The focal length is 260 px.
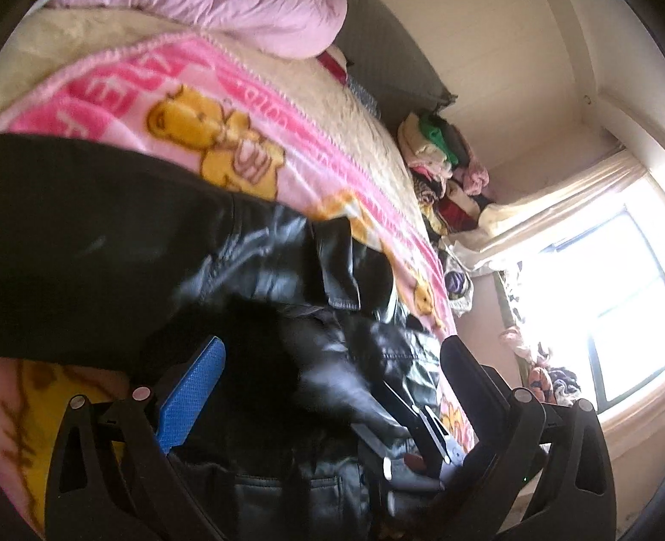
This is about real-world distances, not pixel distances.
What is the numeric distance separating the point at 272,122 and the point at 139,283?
37.5 centimetres

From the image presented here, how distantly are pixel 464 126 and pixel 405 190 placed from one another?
1522mm

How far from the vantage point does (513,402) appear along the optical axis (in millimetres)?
62

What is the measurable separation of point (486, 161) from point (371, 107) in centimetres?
148.5

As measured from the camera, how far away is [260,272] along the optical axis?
236mm

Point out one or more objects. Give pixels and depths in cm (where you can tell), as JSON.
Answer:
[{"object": "pink bear blanket", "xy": [130, 93]}, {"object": "black leather jacket", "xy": [267, 268], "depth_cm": 24.6}, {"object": "bright window", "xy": [609, 294]}]

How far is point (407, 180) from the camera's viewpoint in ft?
4.207

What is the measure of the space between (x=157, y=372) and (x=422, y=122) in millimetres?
2027

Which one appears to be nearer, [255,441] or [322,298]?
[255,441]

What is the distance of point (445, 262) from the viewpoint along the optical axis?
5.646ft

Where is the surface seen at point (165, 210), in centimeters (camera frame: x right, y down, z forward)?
(-12.4, -4.4, 16.4)

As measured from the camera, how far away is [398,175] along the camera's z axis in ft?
3.843

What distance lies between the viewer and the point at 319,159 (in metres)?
0.484

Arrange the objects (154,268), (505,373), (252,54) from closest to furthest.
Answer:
(154,268)
(252,54)
(505,373)

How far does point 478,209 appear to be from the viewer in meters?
1.831

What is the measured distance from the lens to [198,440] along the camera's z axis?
0.434 feet

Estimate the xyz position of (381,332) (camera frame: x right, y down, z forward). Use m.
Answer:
(0.062, 0.077, 0.321)

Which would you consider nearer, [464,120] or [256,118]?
[256,118]
